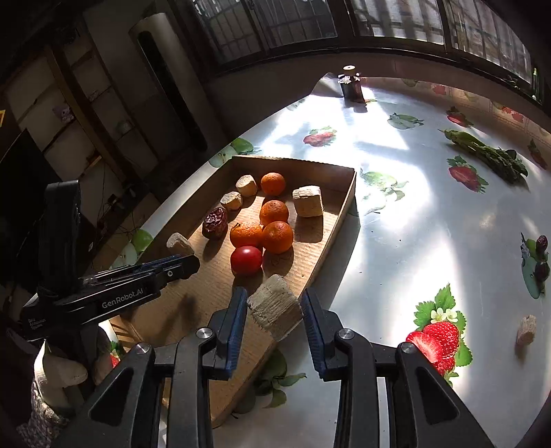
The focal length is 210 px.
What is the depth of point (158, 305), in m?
0.228
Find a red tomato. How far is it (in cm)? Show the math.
Location: (245, 260)
Opposite edges: (230, 260), (262, 260)
Size in pixels = 262 - 230 = 32 px
Physical size ≈ 3.1 cm
Depth = focal length · physical size / size in pixels = 210 · 3.1 / 32 = 20.3 cm
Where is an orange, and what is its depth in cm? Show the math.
Location: (278, 235)
Opposite edges: (277, 221), (277, 253)
Size in pixels = 253 - 221 = 32 px
Physical size ≈ 3.2 cm
Depth = focal length · physical size / size in pixels = 210 · 3.2 / 32 = 21.0 cm
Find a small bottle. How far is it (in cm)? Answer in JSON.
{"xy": [349, 80], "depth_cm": 42.2}
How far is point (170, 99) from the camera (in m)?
1.347
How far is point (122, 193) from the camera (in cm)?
152.9
